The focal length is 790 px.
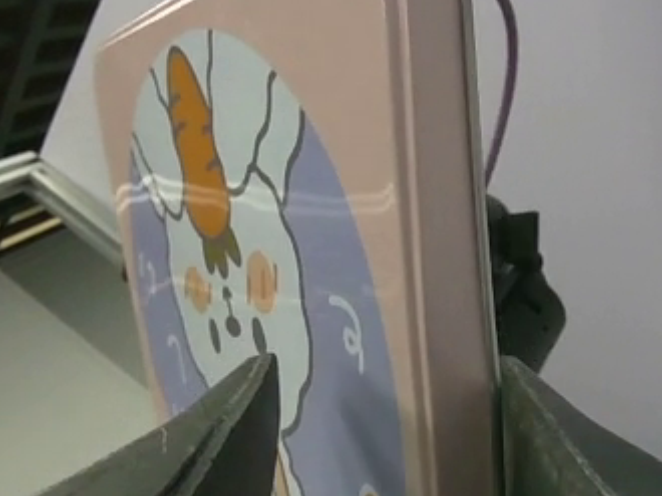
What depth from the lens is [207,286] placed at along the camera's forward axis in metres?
0.219

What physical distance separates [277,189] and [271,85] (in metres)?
0.022

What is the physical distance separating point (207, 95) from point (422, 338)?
0.294 ft

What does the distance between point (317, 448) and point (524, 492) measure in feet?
0.236

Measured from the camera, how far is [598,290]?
2.477 ft

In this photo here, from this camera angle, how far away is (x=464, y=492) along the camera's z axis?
14.2cm

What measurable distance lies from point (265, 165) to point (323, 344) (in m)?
0.041

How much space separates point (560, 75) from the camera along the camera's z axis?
704 mm

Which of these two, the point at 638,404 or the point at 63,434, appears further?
the point at 63,434

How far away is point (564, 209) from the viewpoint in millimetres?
743

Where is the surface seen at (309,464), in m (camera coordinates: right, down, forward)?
(-0.005, 0.049, 0.179)

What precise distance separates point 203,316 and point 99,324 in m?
3.758

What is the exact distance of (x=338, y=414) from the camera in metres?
0.162

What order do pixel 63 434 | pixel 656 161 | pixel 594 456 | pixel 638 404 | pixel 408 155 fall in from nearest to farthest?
pixel 594 456 → pixel 408 155 → pixel 656 161 → pixel 638 404 → pixel 63 434

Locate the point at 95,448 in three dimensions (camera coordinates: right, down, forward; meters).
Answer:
(-0.962, 0.824, 3.274)

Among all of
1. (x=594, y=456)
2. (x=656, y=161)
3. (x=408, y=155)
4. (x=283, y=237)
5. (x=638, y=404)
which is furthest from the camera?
(x=638, y=404)

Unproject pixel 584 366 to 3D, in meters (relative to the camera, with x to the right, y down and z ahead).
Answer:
(0.260, 0.121, 0.788)

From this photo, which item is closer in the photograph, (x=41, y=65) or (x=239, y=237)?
(x=239, y=237)

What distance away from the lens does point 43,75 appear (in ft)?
11.150

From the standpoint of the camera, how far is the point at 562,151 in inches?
28.58

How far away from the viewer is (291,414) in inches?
7.16

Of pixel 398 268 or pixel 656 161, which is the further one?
pixel 656 161

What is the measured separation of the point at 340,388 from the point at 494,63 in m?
0.611
